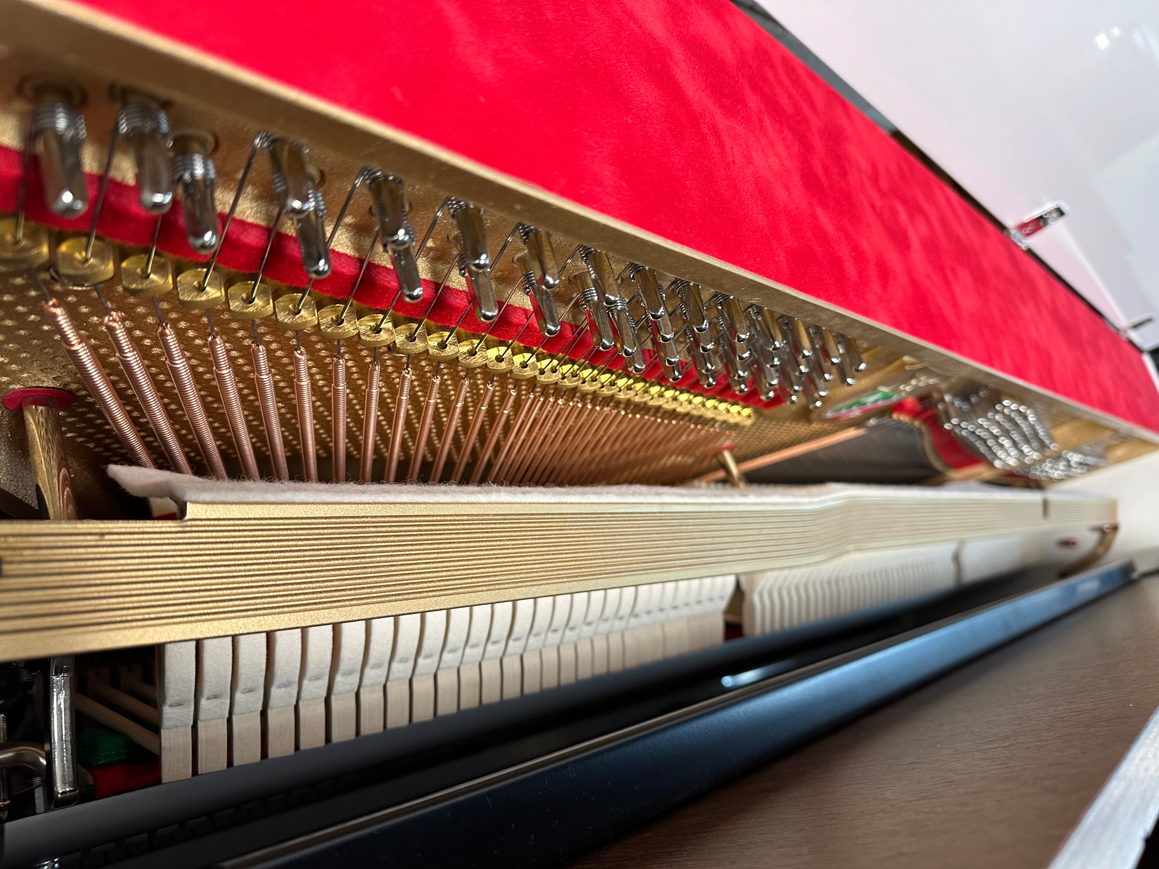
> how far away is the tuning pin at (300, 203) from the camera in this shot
180 mm.
